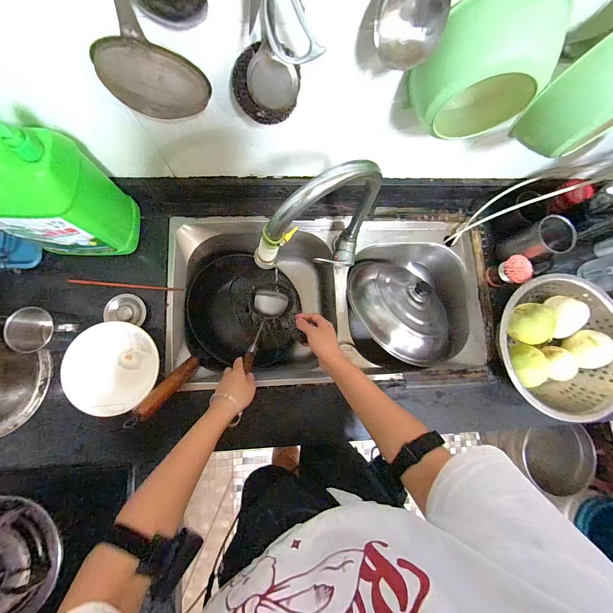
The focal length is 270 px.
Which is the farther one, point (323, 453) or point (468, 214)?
point (468, 214)

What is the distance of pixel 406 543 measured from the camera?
255 mm

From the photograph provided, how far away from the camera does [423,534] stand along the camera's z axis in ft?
0.849

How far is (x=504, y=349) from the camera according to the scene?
0.555 metres

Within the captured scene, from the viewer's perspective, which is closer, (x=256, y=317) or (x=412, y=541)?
(x=412, y=541)

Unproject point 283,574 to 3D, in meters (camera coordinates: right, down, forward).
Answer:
(-0.024, 0.274, 0.277)

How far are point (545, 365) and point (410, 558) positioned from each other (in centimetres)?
50.9

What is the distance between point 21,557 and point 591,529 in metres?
1.825

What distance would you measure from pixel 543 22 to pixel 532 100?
0.245 feet

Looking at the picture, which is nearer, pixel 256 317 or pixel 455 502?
pixel 455 502

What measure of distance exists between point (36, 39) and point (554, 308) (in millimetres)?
1062

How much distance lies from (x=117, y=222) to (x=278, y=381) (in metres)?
0.459

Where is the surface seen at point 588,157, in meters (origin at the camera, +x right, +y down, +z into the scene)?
(0.583, -0.307, 0.559)

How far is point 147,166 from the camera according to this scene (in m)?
0.544

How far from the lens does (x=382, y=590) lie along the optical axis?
21.8 cm

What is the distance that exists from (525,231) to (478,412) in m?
0.418

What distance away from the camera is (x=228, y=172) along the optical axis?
0.577 metres

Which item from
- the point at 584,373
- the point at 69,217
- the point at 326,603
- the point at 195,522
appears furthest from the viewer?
the point at 195,522

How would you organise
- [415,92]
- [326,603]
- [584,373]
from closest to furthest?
[326,603] → [415,92] → [584,373]

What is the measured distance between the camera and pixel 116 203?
1.726ft

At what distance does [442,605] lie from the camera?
0.190m

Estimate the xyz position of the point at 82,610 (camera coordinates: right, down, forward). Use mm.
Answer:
(-211, 286, 255)

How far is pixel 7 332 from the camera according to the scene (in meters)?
0.495
